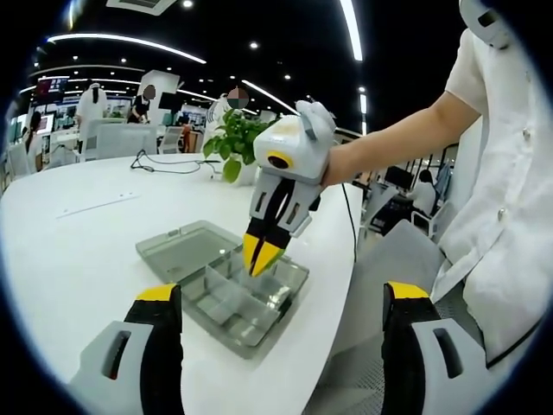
- the spot at (367, 270) range from camera (cm): 33
- the box at (174, 251) z distance from camera (cm): 25
- straight-line distance the spot at (339, 289) to the spot at (366, 123) (cm): 569
- distance from camera to the spot at (366, 123) (cm): 466
